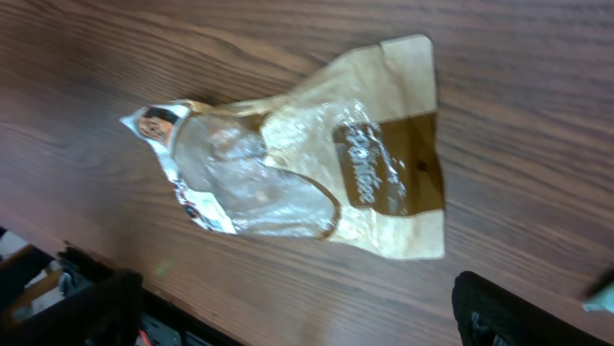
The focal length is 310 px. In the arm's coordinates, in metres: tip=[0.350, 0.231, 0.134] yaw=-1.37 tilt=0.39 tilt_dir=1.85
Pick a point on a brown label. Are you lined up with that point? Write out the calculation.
Brown label: pixel (389, 162)
Spot straight below the gripper: (378, 148)
Offset right in the picture ≈ 0.007 m
Offset up in the picture ≈ -0.010 m
Picture right, in the arm's axes = (cos(yaw), sin(yaw)) = (cos(-1.37), sin(-1.37)) = (0.199, -0.980)
Picture up, in the arm's axes = (-sin(yaw), cos(yaw)) = (0.980, 0.199)
Move = offset right · picture right + offset up · picture up = 0.007 · (0.199, -0.980) + (-0.010) · (0.980, 0.199) = (-0.008, -0.009) m
Target = tip + move = (0.350, 0.231) + (-0.008, -0.009) = (0.342, 0.222) m
Distance to move = √((-0.008)² + (-0.009)²) = 0.012 m
Lined up (within 0.02 m)? 0.012 < 0.02, so yes
